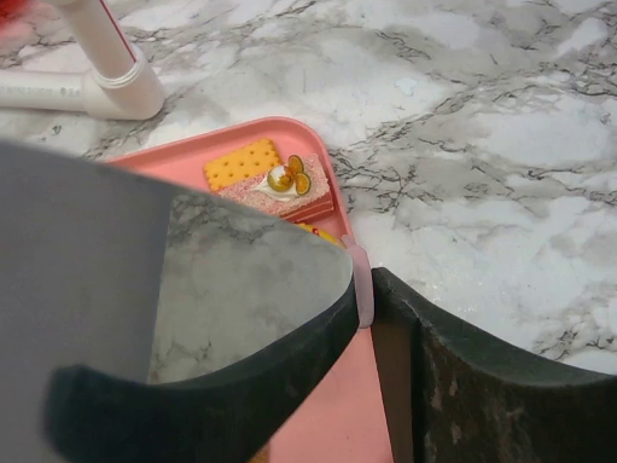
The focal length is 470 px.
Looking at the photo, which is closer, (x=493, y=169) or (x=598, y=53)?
(x=493, y=169)

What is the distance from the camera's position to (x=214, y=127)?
316mm

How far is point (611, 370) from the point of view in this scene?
25.8 cm

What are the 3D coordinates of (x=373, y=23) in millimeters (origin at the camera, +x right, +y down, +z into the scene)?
(46, -148, 334)

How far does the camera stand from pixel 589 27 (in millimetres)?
323

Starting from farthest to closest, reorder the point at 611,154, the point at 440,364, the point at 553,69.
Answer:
the point at 553,69 → the point at 611,154 → the point at 440,364

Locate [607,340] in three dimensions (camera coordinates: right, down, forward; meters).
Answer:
(0.162, 0.059, 0.262)

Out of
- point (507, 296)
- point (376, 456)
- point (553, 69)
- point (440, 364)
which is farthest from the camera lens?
point (553, 69)

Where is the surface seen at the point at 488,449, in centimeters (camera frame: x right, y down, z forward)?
(2.4, 3.0, 6.6)

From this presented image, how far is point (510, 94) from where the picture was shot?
0.311 m

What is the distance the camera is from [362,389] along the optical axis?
10.16 inches

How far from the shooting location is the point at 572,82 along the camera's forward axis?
31.1 centimetres

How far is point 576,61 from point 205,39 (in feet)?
0.839

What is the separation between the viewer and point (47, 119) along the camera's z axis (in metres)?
0.326

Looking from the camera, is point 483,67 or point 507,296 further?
point 483,67

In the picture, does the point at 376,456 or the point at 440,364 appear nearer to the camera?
the point at 440,364

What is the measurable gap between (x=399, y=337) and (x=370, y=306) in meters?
0.024

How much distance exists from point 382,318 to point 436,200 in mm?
182

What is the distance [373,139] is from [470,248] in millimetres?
90

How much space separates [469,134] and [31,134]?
0.299 m

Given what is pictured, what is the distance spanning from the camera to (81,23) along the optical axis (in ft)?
0.746

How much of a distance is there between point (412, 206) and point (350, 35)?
13.4cm

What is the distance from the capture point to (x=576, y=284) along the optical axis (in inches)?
10.70
